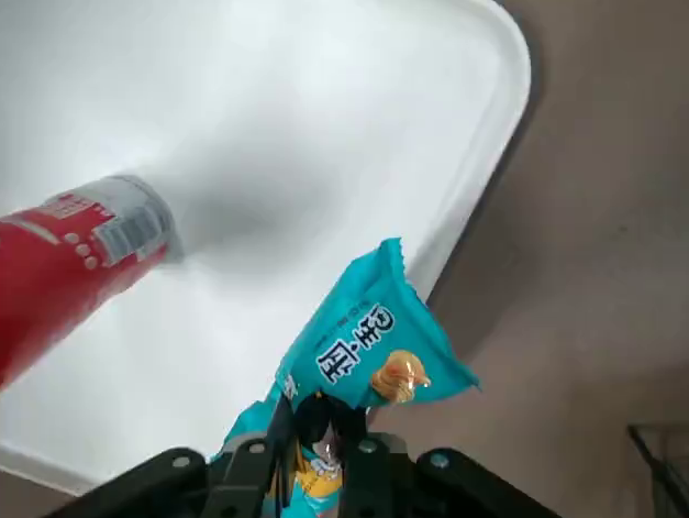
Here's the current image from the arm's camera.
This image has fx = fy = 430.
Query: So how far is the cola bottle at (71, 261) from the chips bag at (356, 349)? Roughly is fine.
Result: 12 centimetres
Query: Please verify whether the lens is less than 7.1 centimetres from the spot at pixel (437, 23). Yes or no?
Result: no
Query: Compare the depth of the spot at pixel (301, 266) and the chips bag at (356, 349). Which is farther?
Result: the spot at pixel (301, 266)
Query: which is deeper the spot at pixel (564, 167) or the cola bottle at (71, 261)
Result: the spot at pixel (564, 167)
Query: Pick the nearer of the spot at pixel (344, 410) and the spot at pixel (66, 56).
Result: the spot at pixel (344, 410)
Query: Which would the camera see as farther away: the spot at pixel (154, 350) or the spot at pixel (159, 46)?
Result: the spot at pixel (154, 350)
